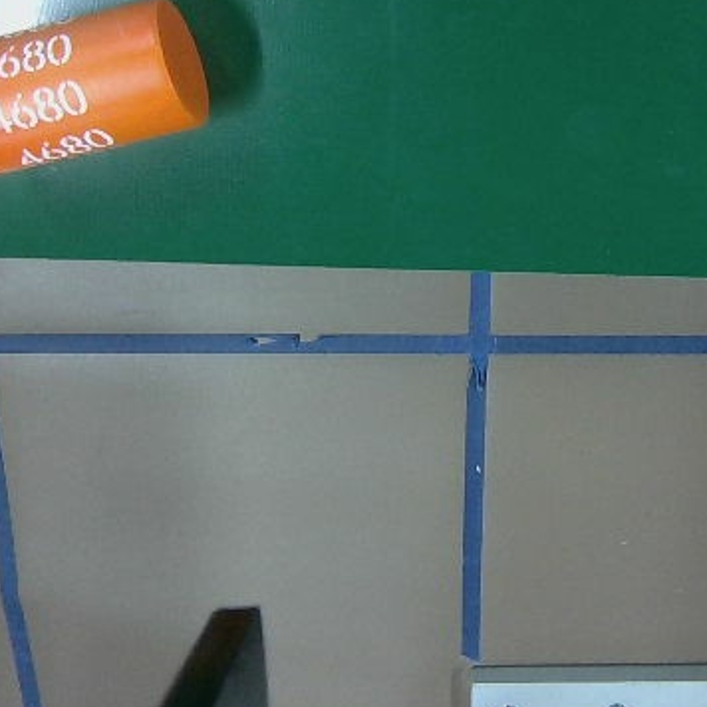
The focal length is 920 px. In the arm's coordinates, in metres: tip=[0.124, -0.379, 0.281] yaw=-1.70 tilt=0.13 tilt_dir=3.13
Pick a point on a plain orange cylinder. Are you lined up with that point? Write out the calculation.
Plain orange cylinder: pixel (84, 86)
Going straight down, the gripper lands at: (486, 266)
Gap right in the image ≈ -0.138 m
Gap up in the image ≈ 0.090 m
Image right, in the arm's axes = (cos(yaw), sin(yaw)) = (cos(-1.70), sin(-1.70)) = (-0.129, -0.992)
Image up, in the arm's axes = (-sin(yaw), cos(yaw)) = (0.992, -0.129)
Move = gap right × image right + gap up × image up = -0.138 × (-0.129, -0.992) + 0.090 × (0.992, -0.129) = (0.107, 0.125) m
Goal = tip + move = (0.124, -0.379) + (0.107, 0.125) = (0.231, -0.254) m
Length of the move = √(0.107² + 0.125²) = 0.165 m
Lined up (within 0.02 m)? 0.165 ≥ 0.02, so no
